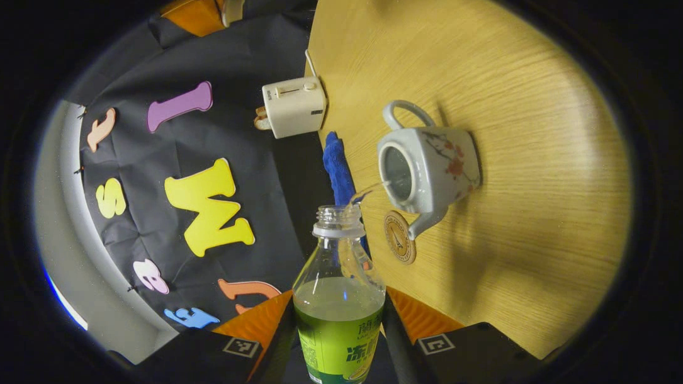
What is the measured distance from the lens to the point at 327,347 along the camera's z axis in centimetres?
8.5

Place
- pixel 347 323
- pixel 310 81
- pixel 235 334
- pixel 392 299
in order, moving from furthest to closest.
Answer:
pixel 310 81
pixel 392 299
pixel 347 323
pixel 235 334

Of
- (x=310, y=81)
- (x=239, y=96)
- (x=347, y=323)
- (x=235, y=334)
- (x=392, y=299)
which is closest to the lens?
(x=235, y=334)

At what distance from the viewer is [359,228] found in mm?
114

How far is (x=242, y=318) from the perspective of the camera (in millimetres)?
79

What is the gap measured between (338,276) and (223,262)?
0.690 m

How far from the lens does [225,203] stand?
1.877 ft

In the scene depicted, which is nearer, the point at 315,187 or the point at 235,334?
the point at 235,334

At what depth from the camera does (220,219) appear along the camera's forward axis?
1.872 ft

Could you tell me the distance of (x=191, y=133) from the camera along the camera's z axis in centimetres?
52.8

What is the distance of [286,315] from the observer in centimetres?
9.4

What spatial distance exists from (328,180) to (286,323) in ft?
1.842

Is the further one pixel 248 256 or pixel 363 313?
pixel 248 256

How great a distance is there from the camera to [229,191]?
57.4cm

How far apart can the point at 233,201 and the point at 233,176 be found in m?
0.091

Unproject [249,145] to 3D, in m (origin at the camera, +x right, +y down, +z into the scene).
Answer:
(-0.295, -0.178, 0.582)

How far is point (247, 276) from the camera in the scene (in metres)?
0.611

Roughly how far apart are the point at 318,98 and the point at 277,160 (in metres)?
0.274

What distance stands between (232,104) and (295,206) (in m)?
0.460

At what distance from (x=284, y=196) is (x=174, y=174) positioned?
1.444 ft

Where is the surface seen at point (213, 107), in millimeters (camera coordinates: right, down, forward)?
(-435, -342, 525)

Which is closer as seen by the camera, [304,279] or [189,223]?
[304,279]

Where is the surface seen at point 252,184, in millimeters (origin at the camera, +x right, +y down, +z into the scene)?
(-284, -33, 590)
